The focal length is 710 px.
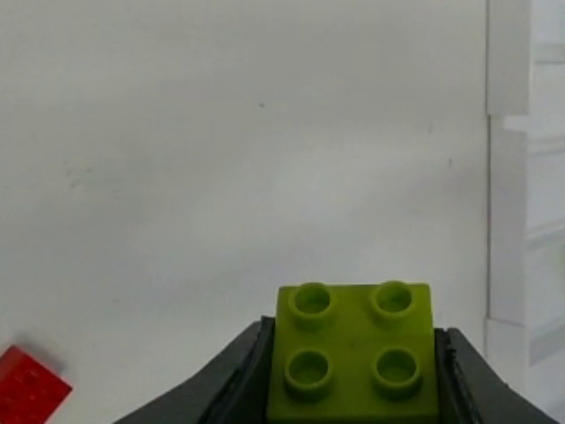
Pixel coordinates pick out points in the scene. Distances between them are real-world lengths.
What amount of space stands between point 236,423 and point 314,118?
372 mm

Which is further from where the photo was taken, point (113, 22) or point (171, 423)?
point (113, 22)

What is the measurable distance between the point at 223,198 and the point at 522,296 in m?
0.285

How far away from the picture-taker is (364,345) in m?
0.133

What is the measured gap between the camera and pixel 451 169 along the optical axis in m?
0.552

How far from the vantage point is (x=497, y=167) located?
573mm

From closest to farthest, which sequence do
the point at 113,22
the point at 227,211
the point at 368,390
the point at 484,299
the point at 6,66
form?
the point at 368,390 → the point at 6,66 → the point at 113,22 → the point at 227,211 → the point at 484,299

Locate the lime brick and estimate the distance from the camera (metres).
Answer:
[355, 375], 0.128 metres

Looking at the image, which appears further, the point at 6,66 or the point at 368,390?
the point at 6,66

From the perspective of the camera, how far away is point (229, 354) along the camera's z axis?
0.122 m

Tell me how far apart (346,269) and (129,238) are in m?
0.162

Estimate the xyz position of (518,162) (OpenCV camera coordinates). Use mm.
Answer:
(190, -41, 555)

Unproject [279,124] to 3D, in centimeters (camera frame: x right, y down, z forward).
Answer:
(-0.1, -5.4, 44.5)

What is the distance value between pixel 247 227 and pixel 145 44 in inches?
4.71

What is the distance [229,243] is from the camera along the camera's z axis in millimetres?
431

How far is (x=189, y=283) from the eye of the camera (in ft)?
1.370

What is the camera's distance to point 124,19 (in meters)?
0.380

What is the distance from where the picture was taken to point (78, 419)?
0.385m
